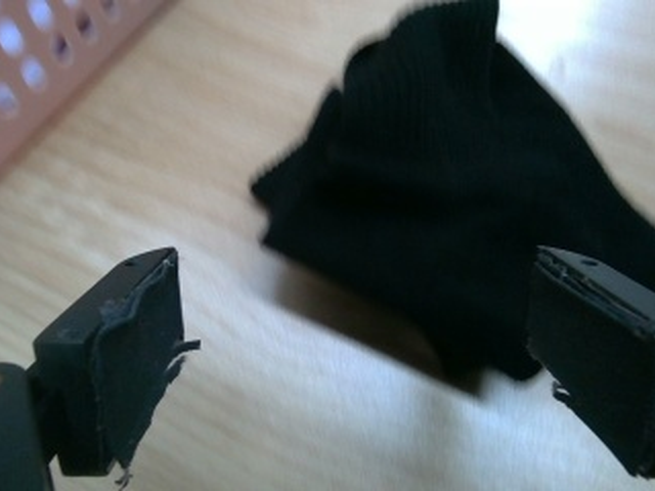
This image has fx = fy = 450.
Is point <209, 258> nearer the camera than point <312, 119> is?

Yes.

Is point <619, 109> nearer the camera than point <437, 373> is?

No.

Is point <340, 422> nearer the camera than point <608, 95> is?

Yes.

